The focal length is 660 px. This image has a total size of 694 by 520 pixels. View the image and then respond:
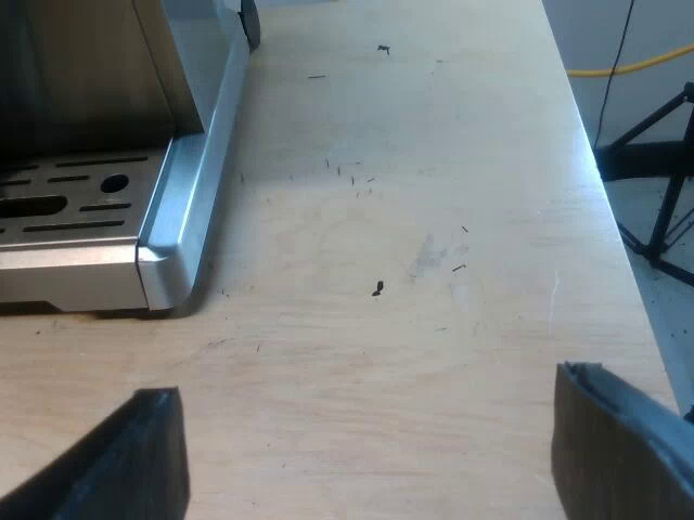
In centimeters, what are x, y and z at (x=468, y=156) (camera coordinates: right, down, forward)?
(8.8, -9.0, 51.9)

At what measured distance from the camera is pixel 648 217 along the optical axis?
145.0 cm

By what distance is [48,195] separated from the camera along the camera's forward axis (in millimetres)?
445

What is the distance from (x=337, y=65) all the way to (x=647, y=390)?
405 mm

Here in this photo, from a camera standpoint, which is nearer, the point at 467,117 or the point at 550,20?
the point at 467,117

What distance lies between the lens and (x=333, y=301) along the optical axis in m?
0.435

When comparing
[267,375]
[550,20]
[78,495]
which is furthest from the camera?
[550,20]

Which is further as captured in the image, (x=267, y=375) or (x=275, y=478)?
(x=267, y=375)

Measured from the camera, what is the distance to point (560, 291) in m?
0.423

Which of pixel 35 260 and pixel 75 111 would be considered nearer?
pixel 35 260

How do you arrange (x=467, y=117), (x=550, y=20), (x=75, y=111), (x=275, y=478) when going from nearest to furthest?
(x=275, y=478) < (x=75, y=111) < (x=467, y=117) < (x=550, y=20)

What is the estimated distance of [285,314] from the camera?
43.1 centimetres

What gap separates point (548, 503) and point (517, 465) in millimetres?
24

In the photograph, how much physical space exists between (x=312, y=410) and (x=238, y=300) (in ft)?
0.334

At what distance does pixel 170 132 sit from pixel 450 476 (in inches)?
12.05

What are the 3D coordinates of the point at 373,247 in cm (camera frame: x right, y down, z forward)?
(1.2, -1.7, 46.4)

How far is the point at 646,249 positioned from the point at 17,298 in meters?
1.244

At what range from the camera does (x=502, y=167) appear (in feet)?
1.662

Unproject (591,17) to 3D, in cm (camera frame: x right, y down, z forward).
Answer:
(38.8, -42.1, 110.5)

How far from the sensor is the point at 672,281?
1.348 metres

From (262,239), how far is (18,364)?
177 mm

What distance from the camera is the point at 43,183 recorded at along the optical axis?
0.454 meters

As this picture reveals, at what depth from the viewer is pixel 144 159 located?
1.513 ft
